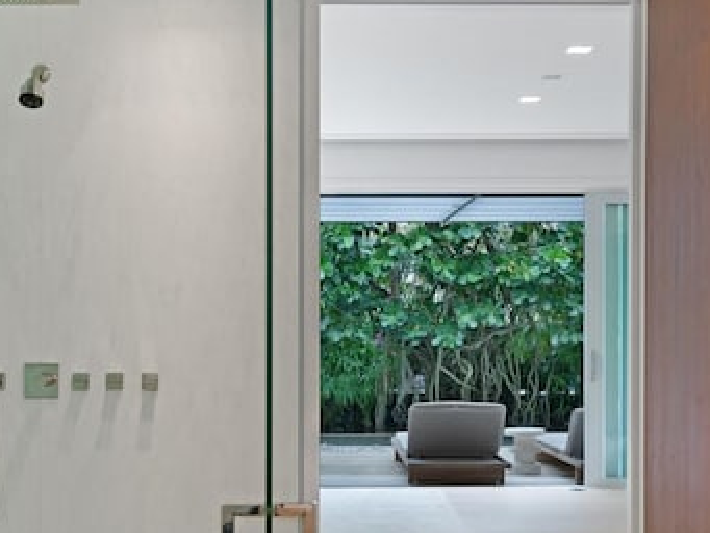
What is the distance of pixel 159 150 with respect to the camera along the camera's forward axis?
5.40 ft

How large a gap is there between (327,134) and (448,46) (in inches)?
91.1

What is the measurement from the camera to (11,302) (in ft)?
5.20

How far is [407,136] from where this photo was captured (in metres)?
7.10

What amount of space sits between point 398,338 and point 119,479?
10094 mm

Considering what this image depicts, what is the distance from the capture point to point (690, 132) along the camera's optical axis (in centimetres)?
304

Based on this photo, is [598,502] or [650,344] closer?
[650,344]

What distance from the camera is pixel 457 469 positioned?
795 cm

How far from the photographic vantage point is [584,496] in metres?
7.00

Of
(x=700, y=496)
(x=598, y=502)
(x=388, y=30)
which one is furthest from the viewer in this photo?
(x=598, y=502)

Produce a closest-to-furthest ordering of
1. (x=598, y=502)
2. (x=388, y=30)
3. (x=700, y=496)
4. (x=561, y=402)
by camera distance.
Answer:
(x=700, y=496) < (x=388, y=30) < (x=598, y=502) < (x=561, y=402)

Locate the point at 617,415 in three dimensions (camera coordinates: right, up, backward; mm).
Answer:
(1904, -1088, -7468)

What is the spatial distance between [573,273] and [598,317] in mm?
4238

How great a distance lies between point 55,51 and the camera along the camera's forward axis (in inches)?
62.8

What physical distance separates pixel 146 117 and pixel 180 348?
0.38 meters

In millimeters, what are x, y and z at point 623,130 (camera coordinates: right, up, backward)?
(1817, 918, -7111)

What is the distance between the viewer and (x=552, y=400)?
38.5 feet

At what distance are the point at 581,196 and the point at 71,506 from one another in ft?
23.6

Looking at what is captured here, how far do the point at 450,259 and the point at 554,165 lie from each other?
4569 mm

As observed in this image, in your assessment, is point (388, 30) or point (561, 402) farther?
point (561, 402)

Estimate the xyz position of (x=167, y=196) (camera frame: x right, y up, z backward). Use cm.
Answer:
(-31, 11, -165)

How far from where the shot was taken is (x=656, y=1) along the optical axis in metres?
3.38

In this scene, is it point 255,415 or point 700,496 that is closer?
point 255,415
